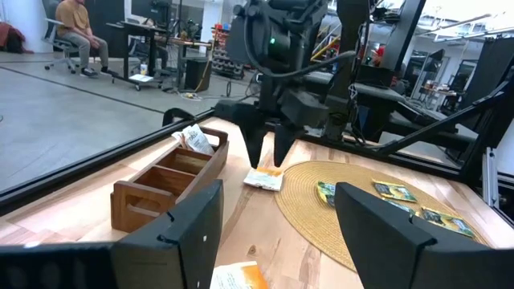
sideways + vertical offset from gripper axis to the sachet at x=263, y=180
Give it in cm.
0.3 cm to the left; 18.7 cm down.
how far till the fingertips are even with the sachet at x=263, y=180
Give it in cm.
37.3 cm.
